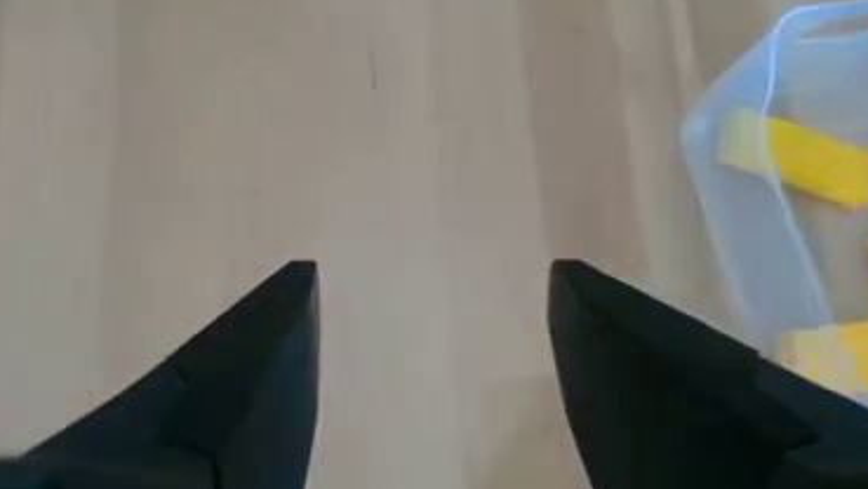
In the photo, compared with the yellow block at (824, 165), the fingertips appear lower.
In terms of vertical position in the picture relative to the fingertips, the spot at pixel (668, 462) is further down.
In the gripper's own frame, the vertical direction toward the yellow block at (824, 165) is down.
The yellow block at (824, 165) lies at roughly 36.5 cm from the camera.
